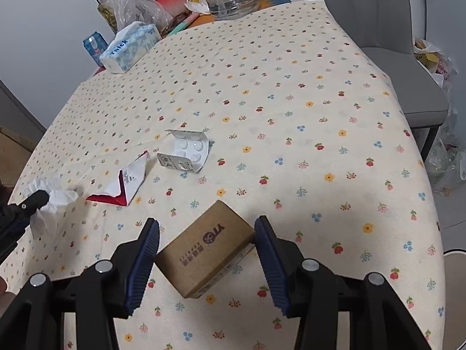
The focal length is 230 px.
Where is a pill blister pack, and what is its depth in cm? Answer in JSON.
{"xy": [191, 145], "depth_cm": 23.7}
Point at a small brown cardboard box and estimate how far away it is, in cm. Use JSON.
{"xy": [215, 243], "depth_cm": 10.2}
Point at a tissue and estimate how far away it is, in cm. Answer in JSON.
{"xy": [47, 220], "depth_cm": 20.8}
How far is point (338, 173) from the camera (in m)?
0.161
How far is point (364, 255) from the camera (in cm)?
11.8
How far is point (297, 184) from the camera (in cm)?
17.1
